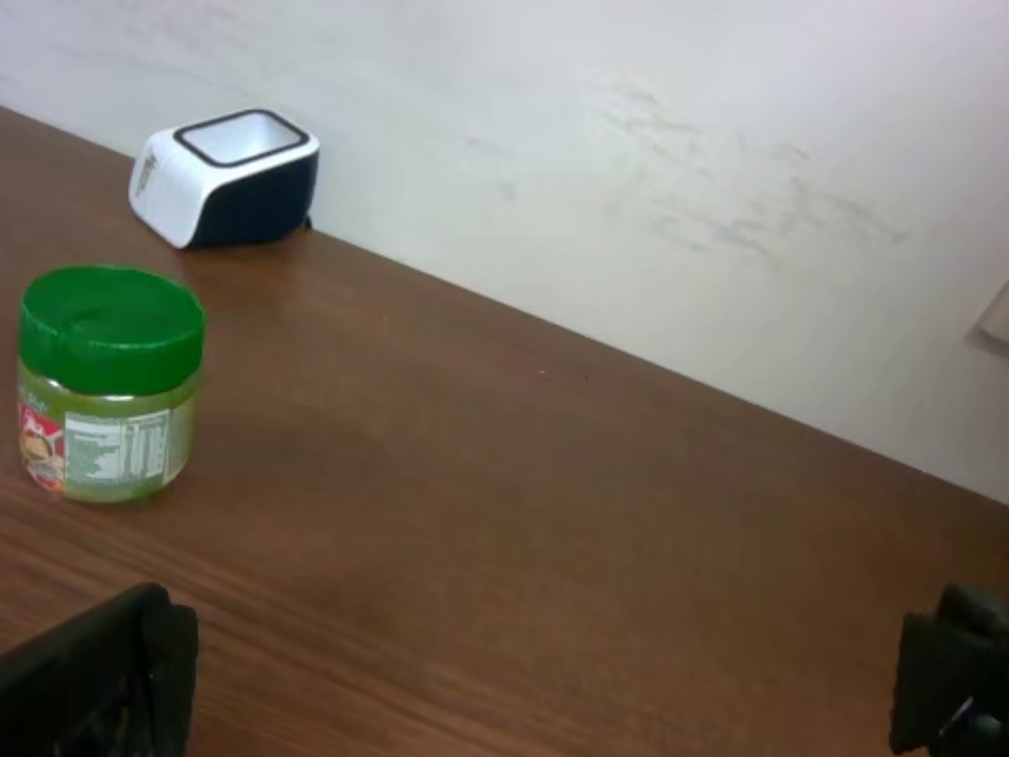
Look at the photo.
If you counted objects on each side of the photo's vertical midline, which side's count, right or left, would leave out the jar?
right
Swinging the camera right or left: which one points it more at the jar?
left
